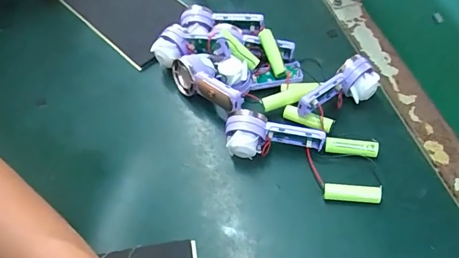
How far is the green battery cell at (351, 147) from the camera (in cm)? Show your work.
Opposite edges: (325, 144), (378, 150)
True size ≈ 5.2 cm
Size in pixels = √((378 − 325)² + (150 − 144)²) = 53 px
Focal length ≈ 390 px
Distance from the camera = focal length × true size / size in pixels = 390 × 5.2 / 53 = 38.3 cm
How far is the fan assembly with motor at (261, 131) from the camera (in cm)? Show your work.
Opposite edges: (225, 123), (321, 150)
True size ≈ 9.5 cm
Size in pixels = √((321 − 225)² + (150 − 123)²) = 100 px
Distance from the camera = focal length × true size / size in pixels = 390 × 9.5 / 100 = 37.0 cm
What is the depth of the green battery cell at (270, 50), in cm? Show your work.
Opposite edges: (263, 29), (281, 77)
True size ≈ 5.5 cm
Size in pixels = √((281 − 263)² + (77 − 29)²) = 51 px
Distance from the camera = focal length × true size / size in pixels = 390 × 5.5 / 51 = 42.1 cm
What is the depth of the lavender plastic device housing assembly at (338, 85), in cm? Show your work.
Opposite edges: (300, 116), (368, 59)
True size ≈ 8.8 cm
Size in pixels = √((368 − 300)² + (116 − 59)²) = 89 px
Distance from the camera = focal length × true size / size in pixels = 390 × 8.8 / 89 = 38.6 cm
